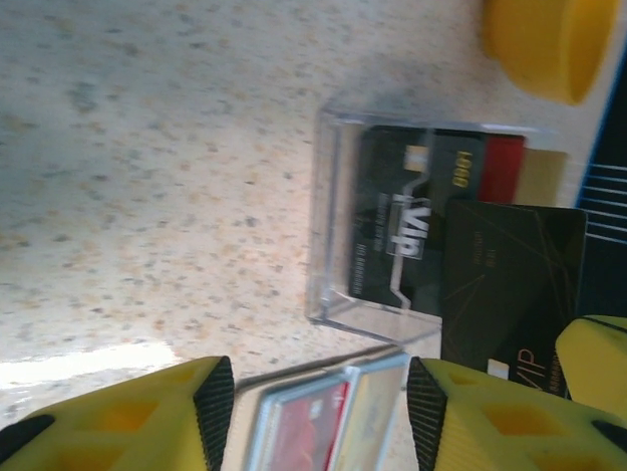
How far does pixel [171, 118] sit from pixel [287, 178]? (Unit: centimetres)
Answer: About 5.6 cm
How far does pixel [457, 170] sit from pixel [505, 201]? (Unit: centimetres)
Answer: About 3.7 cm
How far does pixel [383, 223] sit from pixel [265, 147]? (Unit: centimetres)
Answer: About 7.0 cm
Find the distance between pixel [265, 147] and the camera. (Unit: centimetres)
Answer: About 15.7 cm
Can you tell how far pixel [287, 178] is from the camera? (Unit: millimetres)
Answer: About 169 mm
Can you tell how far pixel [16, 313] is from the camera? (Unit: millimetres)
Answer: About 110 mm
